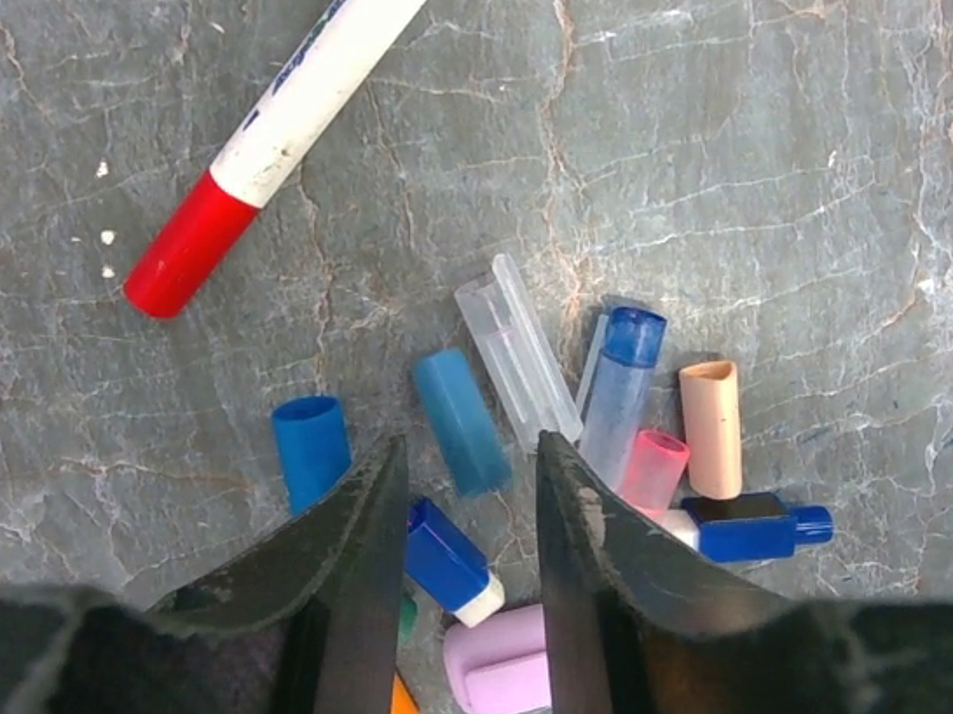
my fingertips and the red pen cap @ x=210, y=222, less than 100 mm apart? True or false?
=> true
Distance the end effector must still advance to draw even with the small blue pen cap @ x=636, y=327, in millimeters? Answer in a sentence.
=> The approach depth from the fingertips to the small blue pen cap @ x=636, y=327 is about 25 mm.
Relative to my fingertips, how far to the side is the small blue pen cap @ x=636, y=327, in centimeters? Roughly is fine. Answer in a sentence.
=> The lateral shift required before the jaws line up with the small blue pen cap @ x=636, y=327 is 3 cm to the right.
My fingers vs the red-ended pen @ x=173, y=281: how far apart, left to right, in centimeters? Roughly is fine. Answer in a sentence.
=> Lining my fingers up with the red-ended pen @ x=173, y=281 takes a sideways move of 6 cm to the left.
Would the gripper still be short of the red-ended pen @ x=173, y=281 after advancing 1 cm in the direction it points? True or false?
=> true
